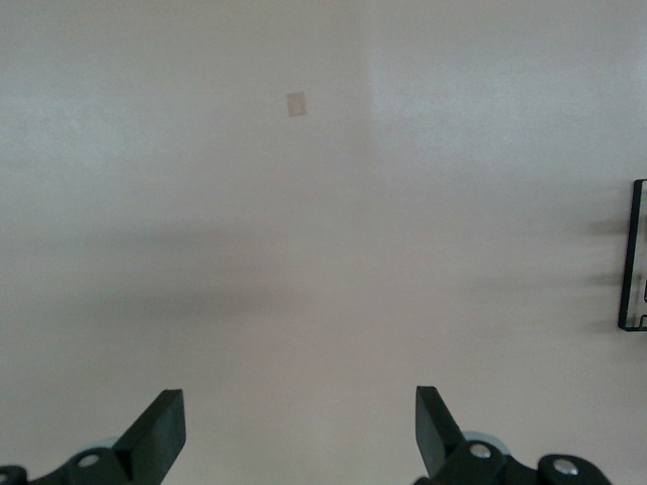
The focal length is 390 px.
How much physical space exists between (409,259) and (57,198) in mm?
501

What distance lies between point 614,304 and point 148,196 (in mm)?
698

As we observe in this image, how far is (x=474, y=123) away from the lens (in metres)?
0.528

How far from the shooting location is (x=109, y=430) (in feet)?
2.008

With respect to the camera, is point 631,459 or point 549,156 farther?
point 631,459

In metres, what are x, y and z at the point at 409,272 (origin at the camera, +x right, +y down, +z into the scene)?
(0.121, 0.037, 0.568)

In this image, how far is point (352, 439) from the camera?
24.49 inches

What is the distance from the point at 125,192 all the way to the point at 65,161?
0.293 ft

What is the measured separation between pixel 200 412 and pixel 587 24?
0.774 m

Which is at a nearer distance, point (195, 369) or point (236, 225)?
point (236, 225)

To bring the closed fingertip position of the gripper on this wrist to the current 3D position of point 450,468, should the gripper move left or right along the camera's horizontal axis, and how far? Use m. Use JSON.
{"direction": "right", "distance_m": 0.041}

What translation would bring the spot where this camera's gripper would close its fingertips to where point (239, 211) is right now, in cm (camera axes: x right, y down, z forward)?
(-11.2, -11.1, 38.2)

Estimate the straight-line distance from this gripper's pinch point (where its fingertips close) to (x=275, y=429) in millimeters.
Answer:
511

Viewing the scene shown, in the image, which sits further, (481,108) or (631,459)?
(631,459)

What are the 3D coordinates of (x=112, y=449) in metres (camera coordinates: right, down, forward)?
(-0.063, 0.060, 0.114)

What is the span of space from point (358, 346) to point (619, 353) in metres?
0.404

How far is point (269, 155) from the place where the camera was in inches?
20.93

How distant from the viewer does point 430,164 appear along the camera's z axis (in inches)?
21.18

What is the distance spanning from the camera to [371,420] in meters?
0.616

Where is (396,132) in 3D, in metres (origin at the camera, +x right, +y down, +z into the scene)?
(0.095, -0.154, 0.529)

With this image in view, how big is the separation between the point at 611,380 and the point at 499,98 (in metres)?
0.469

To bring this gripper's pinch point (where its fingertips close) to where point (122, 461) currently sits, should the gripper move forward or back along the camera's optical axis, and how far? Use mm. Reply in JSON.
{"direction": "back", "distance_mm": 54}

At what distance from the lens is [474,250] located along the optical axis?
0.563 metres

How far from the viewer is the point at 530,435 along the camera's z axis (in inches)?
24.65

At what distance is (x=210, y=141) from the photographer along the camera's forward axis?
1.729 feet
